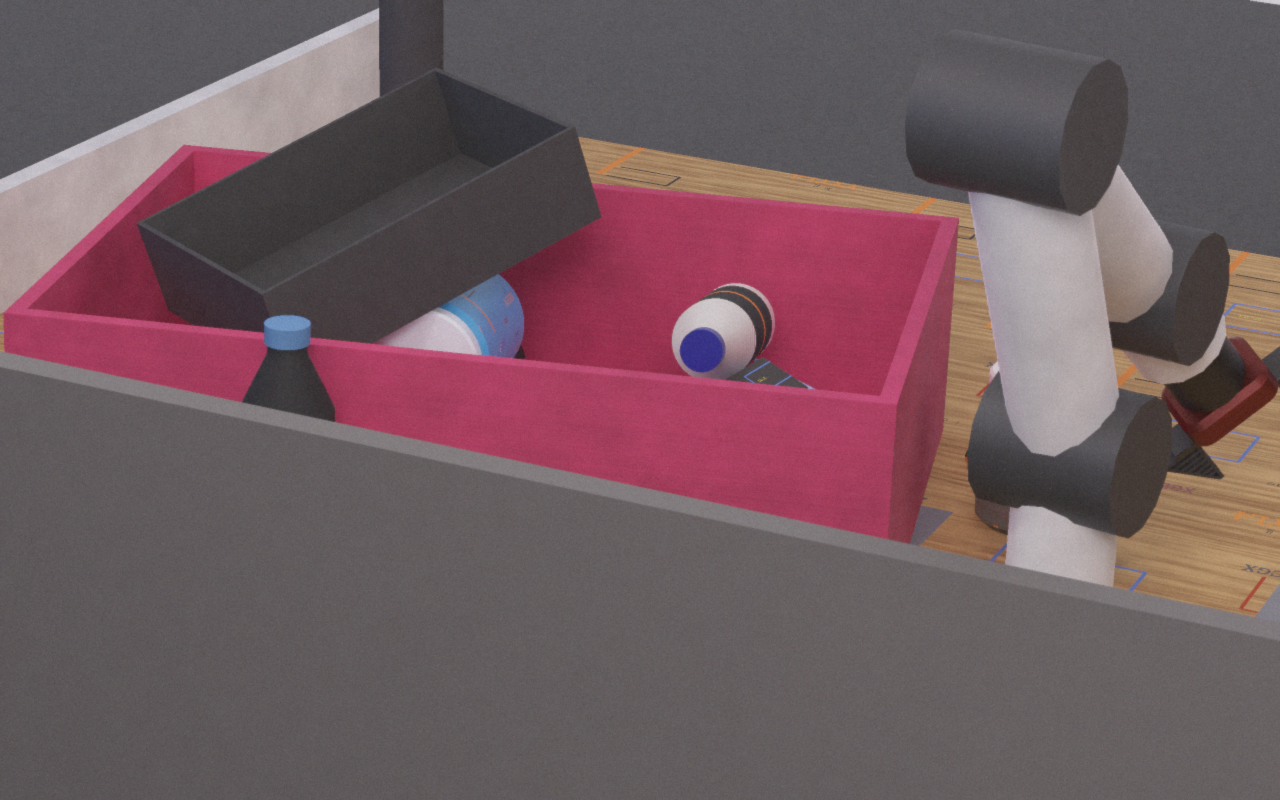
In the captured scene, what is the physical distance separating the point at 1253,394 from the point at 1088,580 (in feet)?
0.91

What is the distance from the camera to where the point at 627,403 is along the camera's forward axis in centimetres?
230.9

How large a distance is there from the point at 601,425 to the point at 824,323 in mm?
403

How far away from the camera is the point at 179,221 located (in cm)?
252.0

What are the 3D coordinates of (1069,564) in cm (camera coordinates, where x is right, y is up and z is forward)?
(26.0, -10.0, 215.0)

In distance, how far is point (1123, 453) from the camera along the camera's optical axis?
6.908 feet

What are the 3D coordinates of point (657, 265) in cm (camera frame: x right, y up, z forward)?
(1.3, 10.2, 268.7)

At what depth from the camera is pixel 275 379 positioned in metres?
2.29

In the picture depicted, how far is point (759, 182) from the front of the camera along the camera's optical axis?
327.0 centimetres

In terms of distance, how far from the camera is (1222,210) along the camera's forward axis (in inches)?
218.07

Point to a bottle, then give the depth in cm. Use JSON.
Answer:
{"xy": [723, 332], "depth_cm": 245.7}

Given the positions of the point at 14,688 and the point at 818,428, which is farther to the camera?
the point at 818,428

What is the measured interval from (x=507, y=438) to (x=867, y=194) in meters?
0.98

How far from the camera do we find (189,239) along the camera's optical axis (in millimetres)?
2528

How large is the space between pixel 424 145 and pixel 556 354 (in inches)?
8.34

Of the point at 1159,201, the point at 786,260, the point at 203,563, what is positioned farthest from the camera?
the point at 1159,201

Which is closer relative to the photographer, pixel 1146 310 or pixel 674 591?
pixel 674 591

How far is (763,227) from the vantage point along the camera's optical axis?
8.732ft
